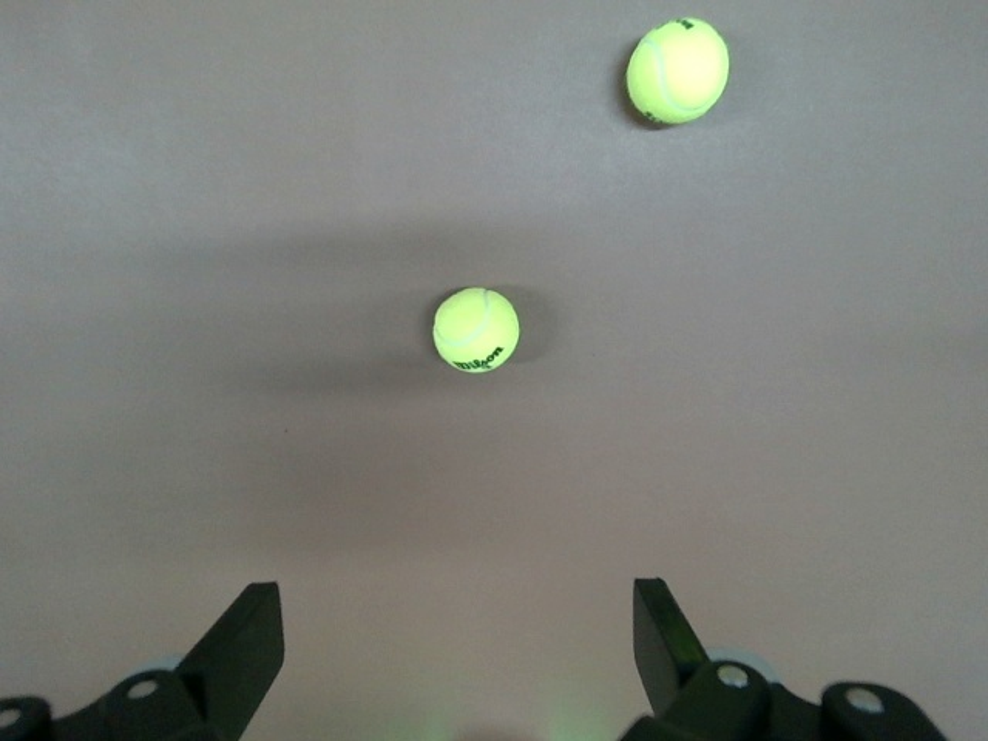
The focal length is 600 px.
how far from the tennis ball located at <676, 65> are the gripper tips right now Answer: Straight-line range from the fingertips to the tennis ball located at <676, 65>: 37.4 cm.
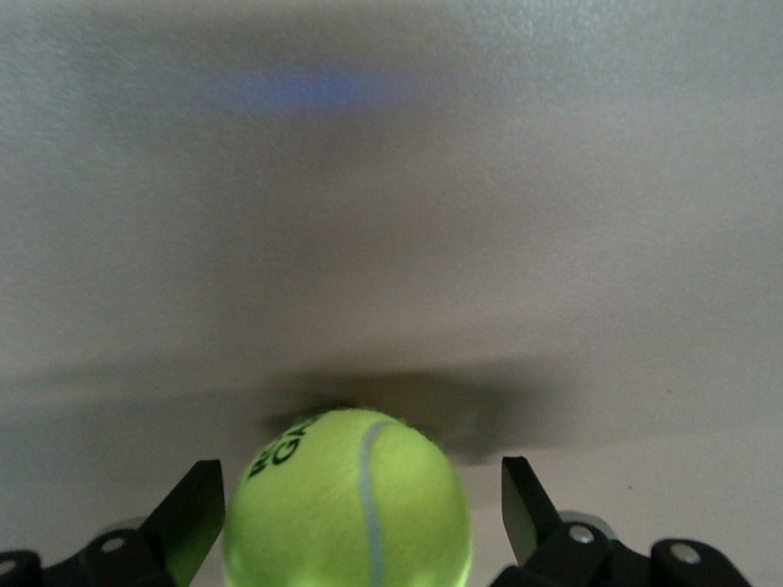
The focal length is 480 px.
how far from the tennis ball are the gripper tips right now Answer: Straight-line range from the fingertips to the tennis ball: 5.3 cm.
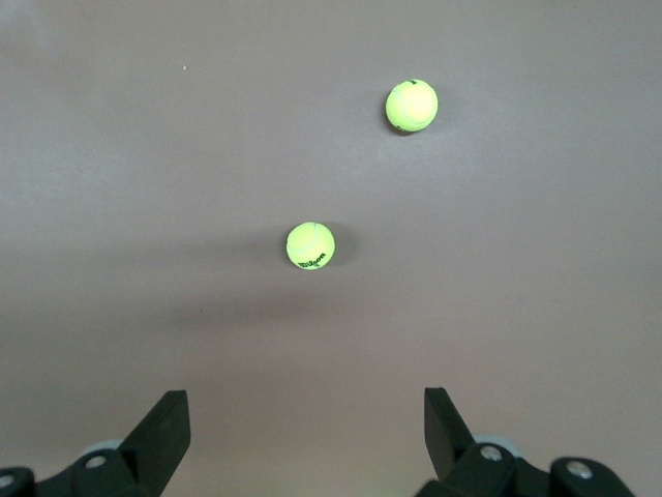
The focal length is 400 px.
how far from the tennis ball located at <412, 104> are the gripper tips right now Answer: Straight-line range from the fingertips to the tennis ball located at <412, 104>: 44.6 cm.
